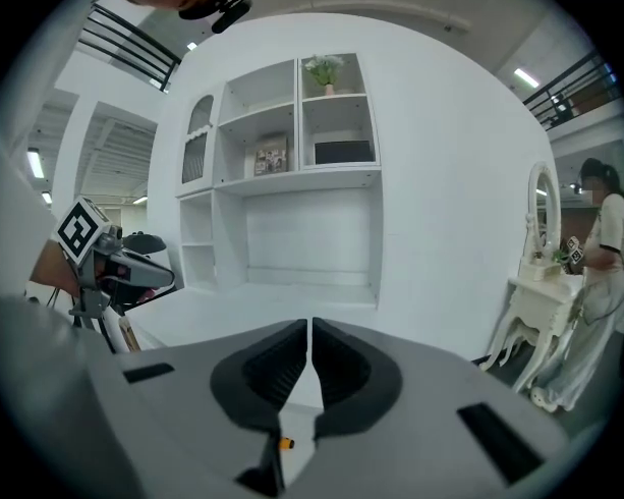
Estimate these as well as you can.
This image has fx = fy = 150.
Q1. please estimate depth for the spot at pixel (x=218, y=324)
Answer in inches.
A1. About 17.3 in.

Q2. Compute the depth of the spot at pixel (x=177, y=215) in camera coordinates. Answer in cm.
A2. About 65.0 cm.

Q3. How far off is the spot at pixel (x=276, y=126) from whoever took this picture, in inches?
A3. About 24.3 in.

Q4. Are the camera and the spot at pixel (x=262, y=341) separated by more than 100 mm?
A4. Nope.

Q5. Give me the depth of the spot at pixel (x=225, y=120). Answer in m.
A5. About 0.571 m.

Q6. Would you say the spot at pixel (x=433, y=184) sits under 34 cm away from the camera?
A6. Nope.

